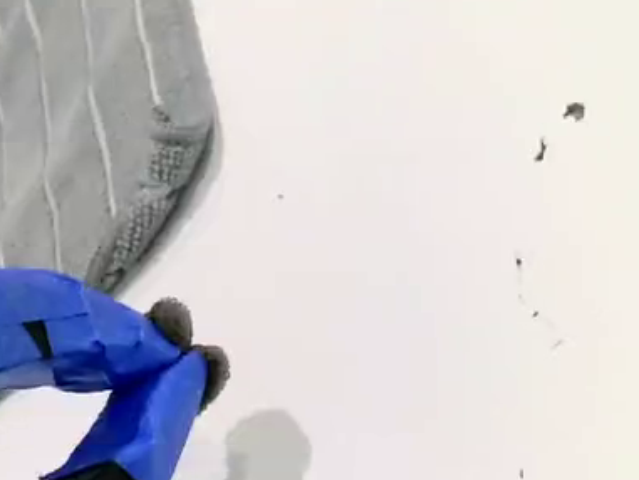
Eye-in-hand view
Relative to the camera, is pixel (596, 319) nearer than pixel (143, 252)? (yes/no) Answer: yes
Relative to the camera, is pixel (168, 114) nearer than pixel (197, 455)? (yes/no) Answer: no
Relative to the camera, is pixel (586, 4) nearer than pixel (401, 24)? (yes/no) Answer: yes
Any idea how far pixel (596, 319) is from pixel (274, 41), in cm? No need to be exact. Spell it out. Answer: twelve centimetres
